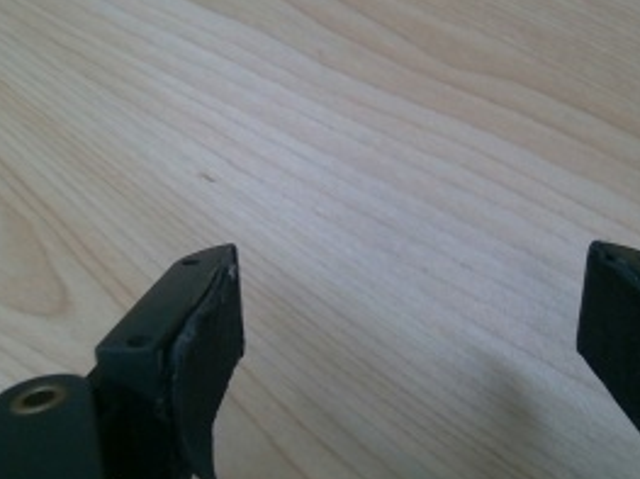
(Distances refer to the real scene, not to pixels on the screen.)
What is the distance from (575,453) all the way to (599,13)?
0.464 feet

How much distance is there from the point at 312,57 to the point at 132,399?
0.415ft

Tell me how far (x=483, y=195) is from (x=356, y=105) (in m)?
0.046

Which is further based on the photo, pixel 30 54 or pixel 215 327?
pixel 30 54

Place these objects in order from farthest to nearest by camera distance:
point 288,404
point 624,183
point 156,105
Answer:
point 156,105
point 624,183
point 288,404

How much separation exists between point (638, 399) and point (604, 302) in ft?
0.053

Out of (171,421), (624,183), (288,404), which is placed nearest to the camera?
(171,421)

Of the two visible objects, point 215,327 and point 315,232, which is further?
point 315,232

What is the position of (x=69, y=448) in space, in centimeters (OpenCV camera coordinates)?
(-2.6, 2.2, 5.7)

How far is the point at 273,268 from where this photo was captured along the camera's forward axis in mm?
134

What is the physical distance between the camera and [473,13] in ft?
0.562

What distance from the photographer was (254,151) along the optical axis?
0.494 feet

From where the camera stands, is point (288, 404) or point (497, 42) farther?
point (497, 42)

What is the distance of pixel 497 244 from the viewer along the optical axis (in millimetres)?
133

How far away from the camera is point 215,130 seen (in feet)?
0.508

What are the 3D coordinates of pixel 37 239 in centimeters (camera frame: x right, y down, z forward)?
(-7.2, 0.0, 14.2)

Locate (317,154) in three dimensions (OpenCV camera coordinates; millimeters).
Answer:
(0, -24, 149)

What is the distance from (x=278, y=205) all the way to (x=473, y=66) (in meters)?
0.076

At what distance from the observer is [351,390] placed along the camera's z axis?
11.9 centimetres

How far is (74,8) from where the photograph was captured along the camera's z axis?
181 mm

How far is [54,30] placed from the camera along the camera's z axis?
176 mm

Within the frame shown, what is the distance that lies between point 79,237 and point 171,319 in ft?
0.268

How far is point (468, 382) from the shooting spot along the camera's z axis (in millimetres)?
118
